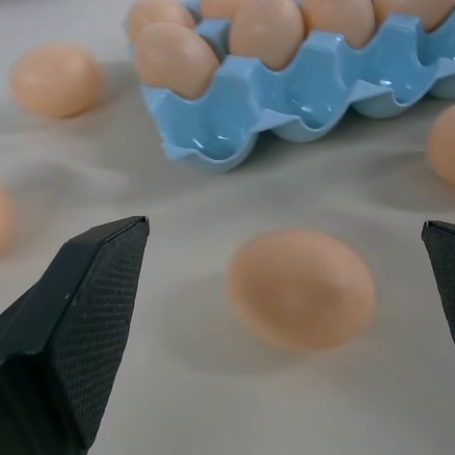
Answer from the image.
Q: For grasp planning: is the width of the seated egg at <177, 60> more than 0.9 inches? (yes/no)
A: yes
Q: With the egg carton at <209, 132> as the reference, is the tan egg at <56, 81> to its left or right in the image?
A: left
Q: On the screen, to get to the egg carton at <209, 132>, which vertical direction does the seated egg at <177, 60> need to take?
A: down
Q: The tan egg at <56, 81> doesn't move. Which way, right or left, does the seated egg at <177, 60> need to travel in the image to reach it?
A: left
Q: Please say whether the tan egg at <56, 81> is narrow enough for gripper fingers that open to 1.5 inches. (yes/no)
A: no
